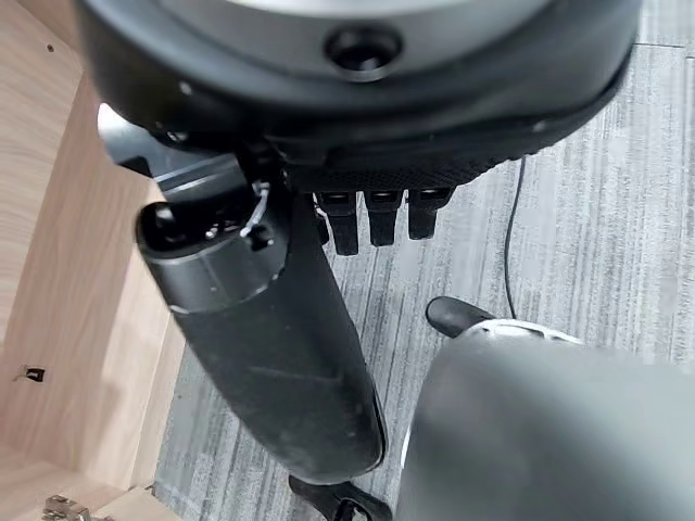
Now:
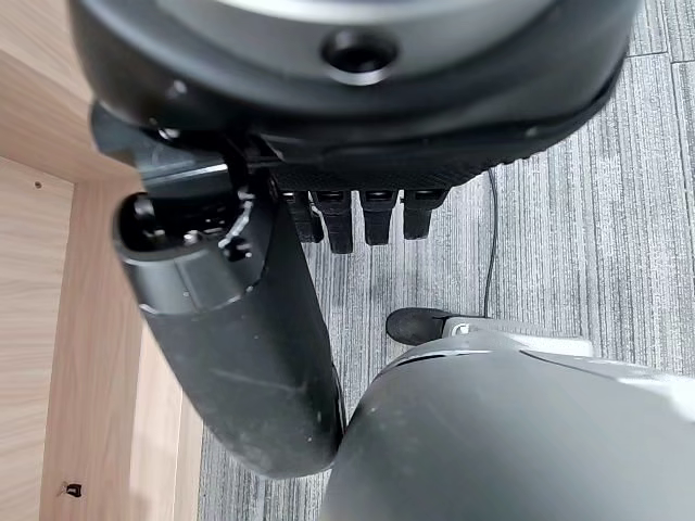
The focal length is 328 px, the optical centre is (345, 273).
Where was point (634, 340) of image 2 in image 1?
[619, 293]
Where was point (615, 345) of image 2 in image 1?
[601, 296]
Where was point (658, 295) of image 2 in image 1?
[646, 257]
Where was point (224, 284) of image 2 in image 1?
moved
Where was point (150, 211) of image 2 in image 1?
on the gripper
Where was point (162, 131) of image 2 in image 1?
on the gripper
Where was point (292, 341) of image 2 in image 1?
on the gripper
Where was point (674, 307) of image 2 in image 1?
[658, 269]
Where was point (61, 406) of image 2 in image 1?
[34, 286]
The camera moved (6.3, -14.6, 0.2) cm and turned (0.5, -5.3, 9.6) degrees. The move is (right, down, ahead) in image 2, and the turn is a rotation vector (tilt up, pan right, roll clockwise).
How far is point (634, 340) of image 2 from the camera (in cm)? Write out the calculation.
Match in image 1: (619, 293)
Lens distortion: small
Corrected for the turn = (619, 293) rotated by (-0.5, 5.3, -9.6) degrees = (675, 245)
Disparity in y = 245 - 340 = -95 px
Pixels from centre = 245 - 273 = -28 px
Depth = (focal length * move down - pixels from centre * move ahead) / disparity = (328 * (-14.6) - (-28) * 0.2) / (-95) = (-4788.8 - (-5.6)) / (-95) = -4783.2 / (-95) = 50.3 cm
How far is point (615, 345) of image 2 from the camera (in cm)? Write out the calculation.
Match in image 1: (601, 296)
Lens distortion: small
Corrected for the turn = (601, 296) rotated by (-0.5, 5.3, -9.6) degrees = (654, 252)
Disparity in y = 252 - 345 = -93 px
Pixels from centre = 252 - 273 = -21 px
Depth = (focal length * move down - pixels from centre * move ahead) / disparity = (328 * (-14.6) - (-21) * 0.2) / (-93) = (-4788.8 - (-4.2)) / (-93) = -4784.6 / (-93) = 51.4 cm
